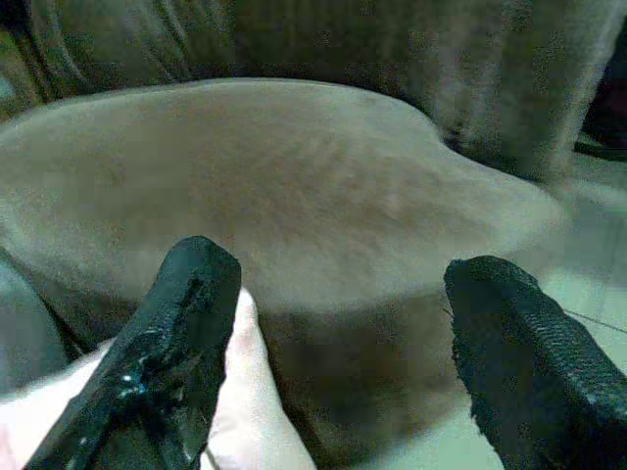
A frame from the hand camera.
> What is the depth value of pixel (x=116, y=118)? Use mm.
Somewhere near 483 millimeters.
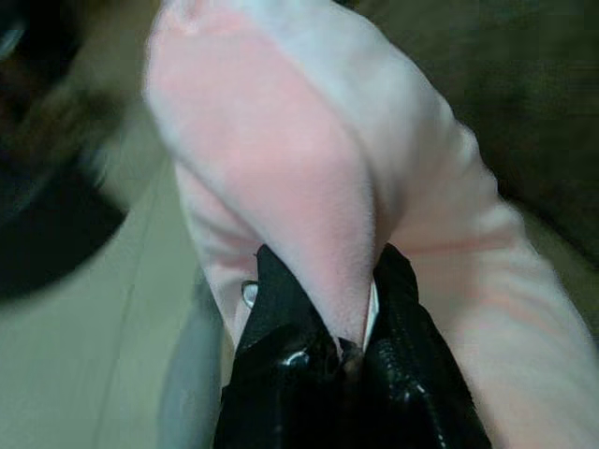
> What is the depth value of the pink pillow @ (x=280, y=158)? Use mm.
Somewhere near 79 millimeters.
